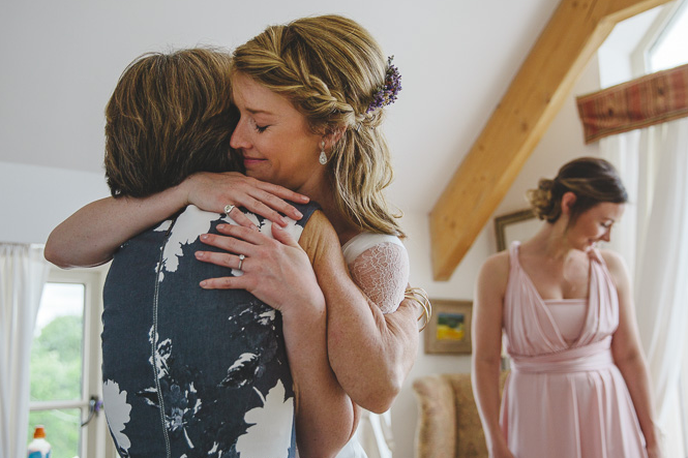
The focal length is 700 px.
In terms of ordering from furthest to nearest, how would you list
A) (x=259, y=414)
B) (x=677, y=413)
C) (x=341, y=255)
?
(x=677, y=413)
(x=341, y=255)
(x=259, y=414)

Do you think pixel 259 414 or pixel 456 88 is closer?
pixel 259 414

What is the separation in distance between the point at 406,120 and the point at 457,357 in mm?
1730

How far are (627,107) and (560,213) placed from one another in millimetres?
1700

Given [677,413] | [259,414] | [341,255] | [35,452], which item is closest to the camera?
[259,414]

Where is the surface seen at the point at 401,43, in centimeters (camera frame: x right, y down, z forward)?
(30, -97, 366)

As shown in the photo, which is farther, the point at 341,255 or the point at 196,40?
the point at 196,40

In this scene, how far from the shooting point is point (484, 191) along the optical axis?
4.28 metres

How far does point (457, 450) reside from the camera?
4038 mm

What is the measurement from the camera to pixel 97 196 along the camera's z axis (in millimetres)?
3445

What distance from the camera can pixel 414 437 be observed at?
14.8 ft

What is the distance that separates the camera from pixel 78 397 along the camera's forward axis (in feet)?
12.8

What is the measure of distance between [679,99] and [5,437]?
3650 mm

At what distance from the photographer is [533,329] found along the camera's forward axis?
7.82 ft

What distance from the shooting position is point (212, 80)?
100cm

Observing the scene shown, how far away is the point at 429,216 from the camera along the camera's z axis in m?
4.84

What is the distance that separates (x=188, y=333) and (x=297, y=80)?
383mm

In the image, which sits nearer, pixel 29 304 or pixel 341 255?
pixel 341 255

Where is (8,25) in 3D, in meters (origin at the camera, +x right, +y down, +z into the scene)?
(-1.32, -0.80, 2.75)

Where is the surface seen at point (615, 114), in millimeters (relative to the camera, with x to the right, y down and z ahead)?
(1545, -655, 3951)

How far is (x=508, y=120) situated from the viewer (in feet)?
13.7

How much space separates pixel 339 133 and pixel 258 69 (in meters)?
0.16

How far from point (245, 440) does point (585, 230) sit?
1897mm
